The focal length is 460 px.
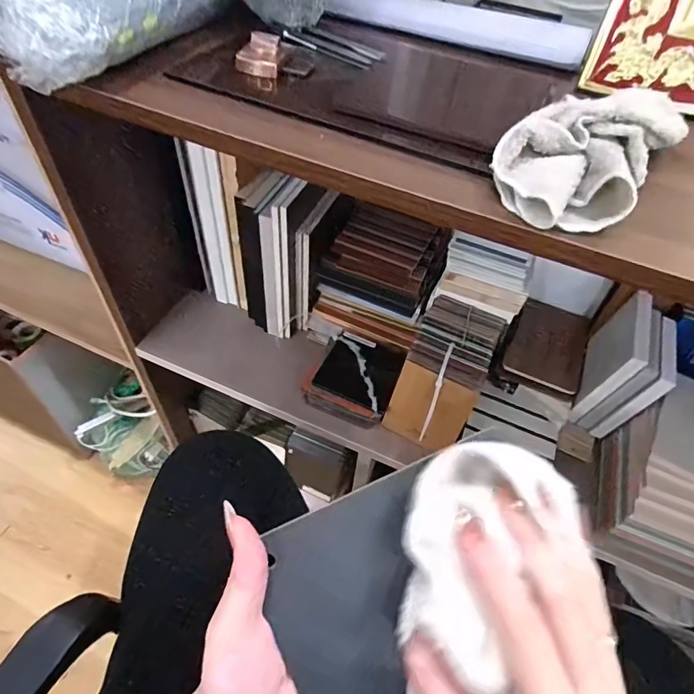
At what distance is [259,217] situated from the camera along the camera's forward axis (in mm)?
536

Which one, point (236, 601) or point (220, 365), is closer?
point (236, 601)

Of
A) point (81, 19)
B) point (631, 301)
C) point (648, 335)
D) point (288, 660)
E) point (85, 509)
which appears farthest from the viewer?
point (85, 509)

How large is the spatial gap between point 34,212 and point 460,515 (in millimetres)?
903

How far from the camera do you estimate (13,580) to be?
0.949 metres

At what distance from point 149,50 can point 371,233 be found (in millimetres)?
324

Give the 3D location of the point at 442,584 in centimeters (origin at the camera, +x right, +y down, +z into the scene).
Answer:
(4.2, 10.5, 20.4)

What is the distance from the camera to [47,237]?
2.751 feet

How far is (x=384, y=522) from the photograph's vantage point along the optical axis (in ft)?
0.803

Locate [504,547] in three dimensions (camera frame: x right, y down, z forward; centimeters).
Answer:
(7.1, 9.0, 20.8)

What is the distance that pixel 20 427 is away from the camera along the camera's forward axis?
3.641 feet

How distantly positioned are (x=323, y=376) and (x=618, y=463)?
0.371m

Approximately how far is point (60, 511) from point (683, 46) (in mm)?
1279

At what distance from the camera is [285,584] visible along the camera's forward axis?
0.239m

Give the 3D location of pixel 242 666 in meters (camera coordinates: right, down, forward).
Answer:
(-0.050, 0.152, 0.221)

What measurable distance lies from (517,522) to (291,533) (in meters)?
0.111

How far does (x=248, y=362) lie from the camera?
2.248 feet

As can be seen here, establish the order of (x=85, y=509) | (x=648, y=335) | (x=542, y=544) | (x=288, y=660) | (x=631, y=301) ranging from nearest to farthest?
(x=542, y=544) → (x=288, y=660) → (x=648, y=335) → (x=631, y=301) → (x=85, y=509)

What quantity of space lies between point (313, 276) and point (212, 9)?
0.312 meters

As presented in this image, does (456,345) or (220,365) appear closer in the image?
(456,345)

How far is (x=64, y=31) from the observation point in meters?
0.320

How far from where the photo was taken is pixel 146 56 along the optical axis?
15.38 inches
